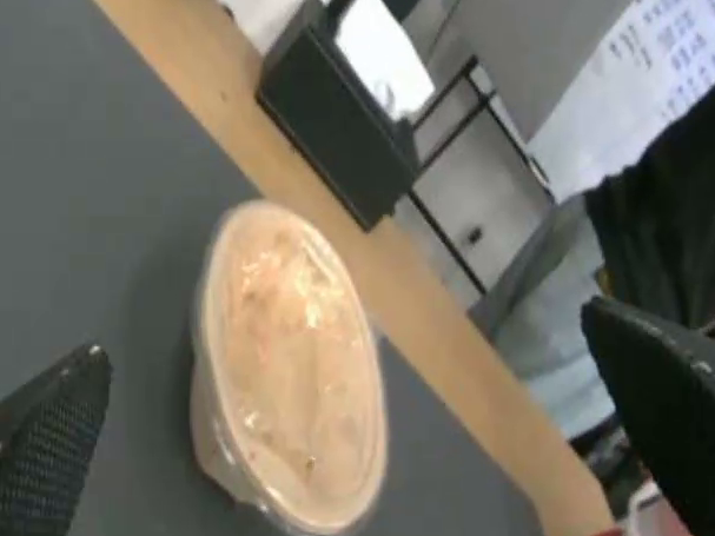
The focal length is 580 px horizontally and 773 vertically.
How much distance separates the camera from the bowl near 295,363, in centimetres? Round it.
Looking through the camera, the bowl near 295,363 is about 41 cm away.

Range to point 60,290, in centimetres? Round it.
Point 60,290 sits 30 cm from the camera.

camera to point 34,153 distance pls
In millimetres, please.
From the lens, point 34,153 is about 330 mm away.

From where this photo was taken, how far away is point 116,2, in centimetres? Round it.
In this image, the depth of point 116,2 is roughly 51 cm.

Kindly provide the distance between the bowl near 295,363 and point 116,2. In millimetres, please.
The distance of the bowl near 295,363 from point 116,2 is about 307 mm.

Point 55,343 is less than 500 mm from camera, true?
Yes.

